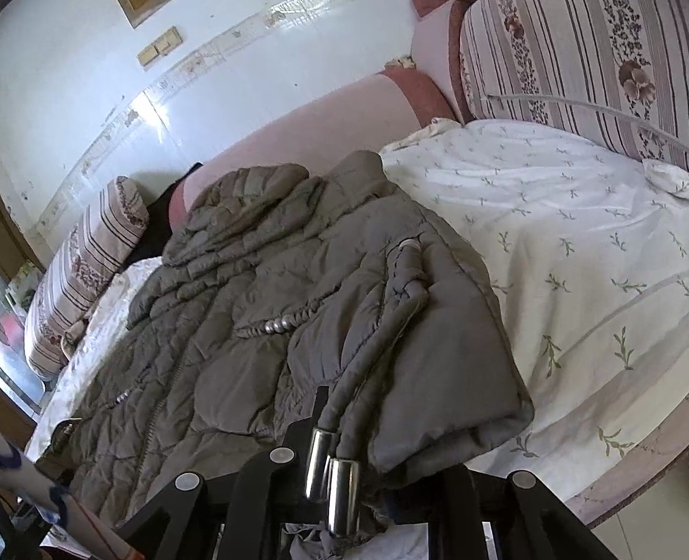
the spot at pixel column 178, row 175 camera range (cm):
96.7
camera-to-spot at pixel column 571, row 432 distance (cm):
10.1
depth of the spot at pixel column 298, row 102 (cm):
89.4
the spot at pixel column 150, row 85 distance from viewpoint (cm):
77.5
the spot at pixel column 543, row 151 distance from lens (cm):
36.6
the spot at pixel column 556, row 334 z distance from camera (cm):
14.7
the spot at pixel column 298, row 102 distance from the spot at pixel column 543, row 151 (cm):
79.1
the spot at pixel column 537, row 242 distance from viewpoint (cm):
22.0
